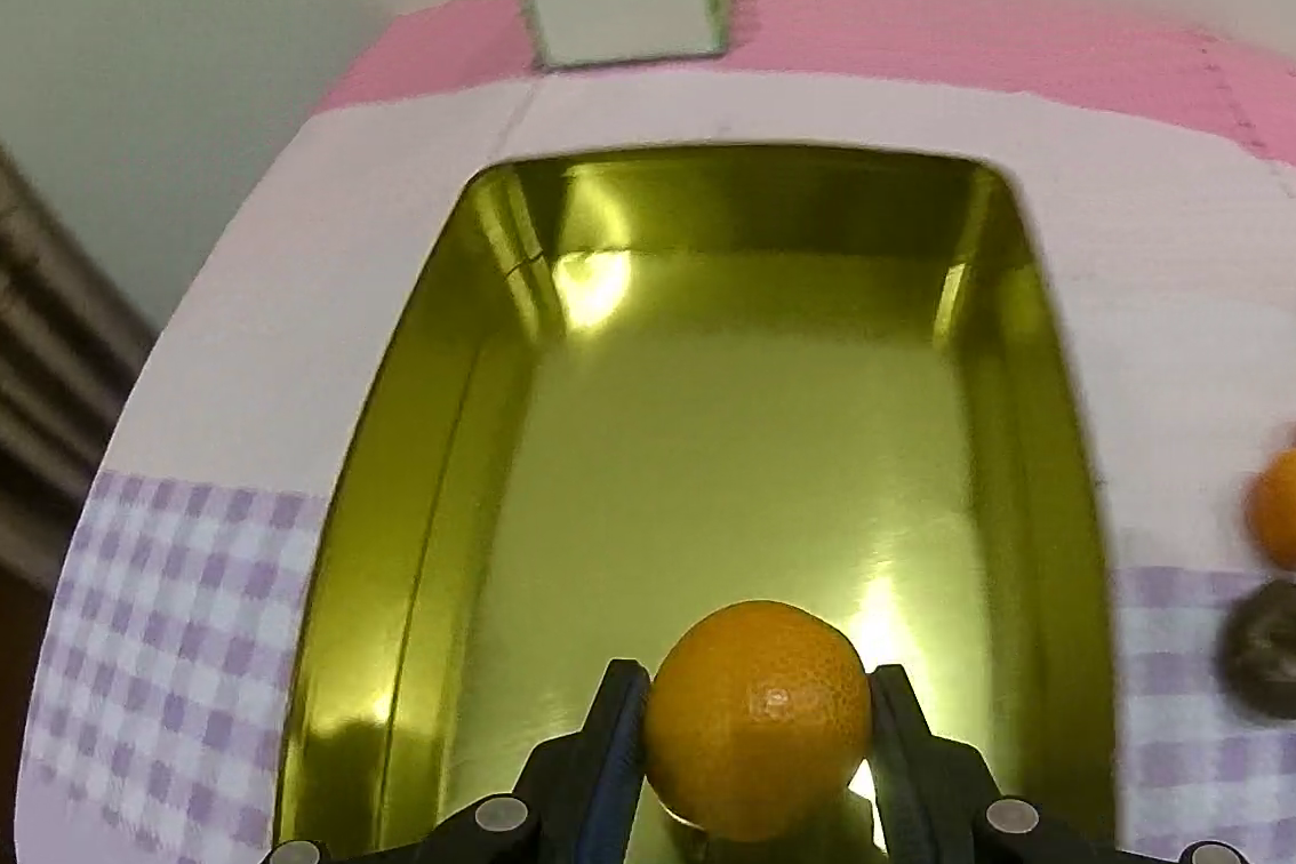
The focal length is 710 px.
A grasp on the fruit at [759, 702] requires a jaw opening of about 1.4 inches.
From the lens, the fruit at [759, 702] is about 4.0 inches away.
